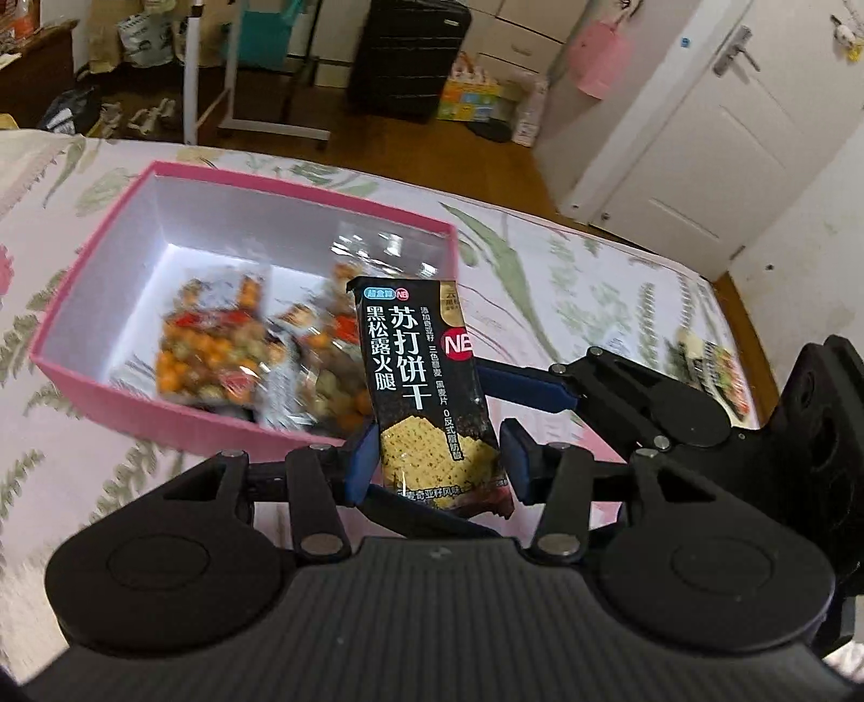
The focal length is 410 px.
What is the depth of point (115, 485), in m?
0.23
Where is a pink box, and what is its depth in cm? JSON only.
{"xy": [181, 217], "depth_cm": 32.2}
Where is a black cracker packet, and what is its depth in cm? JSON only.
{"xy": [439, 444], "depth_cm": 15.2}
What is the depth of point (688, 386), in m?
0.16
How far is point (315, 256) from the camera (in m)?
0.37
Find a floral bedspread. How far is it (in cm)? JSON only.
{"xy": [544, 291], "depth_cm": 49.6}
